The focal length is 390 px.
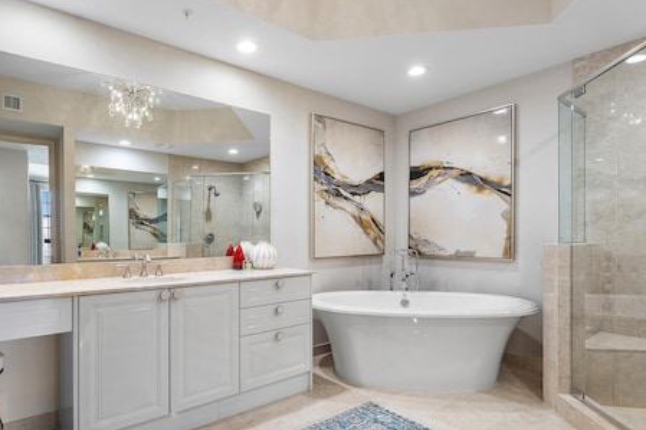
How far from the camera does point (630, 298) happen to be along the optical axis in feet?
8.06

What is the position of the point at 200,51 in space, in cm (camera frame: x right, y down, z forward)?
(-87, -114, 273)

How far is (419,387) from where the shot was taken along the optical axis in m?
2.78

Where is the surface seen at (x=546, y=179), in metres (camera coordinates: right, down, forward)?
(1.74, -0.27, 3.26)

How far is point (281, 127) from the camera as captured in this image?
10.8ft

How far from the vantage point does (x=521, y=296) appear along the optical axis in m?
3.34

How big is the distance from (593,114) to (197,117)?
2.70 metres

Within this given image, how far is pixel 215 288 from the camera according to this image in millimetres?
2228

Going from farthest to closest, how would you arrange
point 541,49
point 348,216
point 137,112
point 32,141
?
point 348,216
point 541,49
point 137,112
point 32,141

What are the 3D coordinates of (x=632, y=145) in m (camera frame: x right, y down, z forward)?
(1.93, -0.42, 2.67)

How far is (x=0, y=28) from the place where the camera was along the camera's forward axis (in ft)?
6.53

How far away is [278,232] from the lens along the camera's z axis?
322 cm

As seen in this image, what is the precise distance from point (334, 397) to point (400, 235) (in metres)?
2.05

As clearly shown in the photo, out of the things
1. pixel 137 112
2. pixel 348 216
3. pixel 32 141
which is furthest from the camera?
pixel 348 216

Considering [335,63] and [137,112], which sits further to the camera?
[335,63]

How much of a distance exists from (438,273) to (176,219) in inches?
101

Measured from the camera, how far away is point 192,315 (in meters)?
2.10

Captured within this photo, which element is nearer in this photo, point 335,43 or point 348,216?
point 335,43

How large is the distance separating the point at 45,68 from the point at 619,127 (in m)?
3.54

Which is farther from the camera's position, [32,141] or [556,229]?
[556,229]

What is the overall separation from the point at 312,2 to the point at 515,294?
278 cm

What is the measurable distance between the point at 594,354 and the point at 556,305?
344mm

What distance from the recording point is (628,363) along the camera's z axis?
2.34 meters
